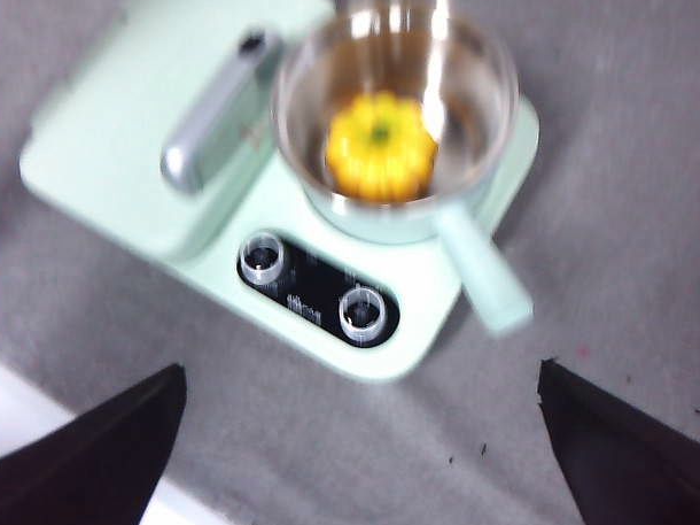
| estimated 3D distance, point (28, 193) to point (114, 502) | 49.6 cm |
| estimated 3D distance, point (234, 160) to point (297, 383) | 18.4 cm |
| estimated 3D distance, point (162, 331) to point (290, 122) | 23.2 cm |
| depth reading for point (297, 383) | 42.6 cm |
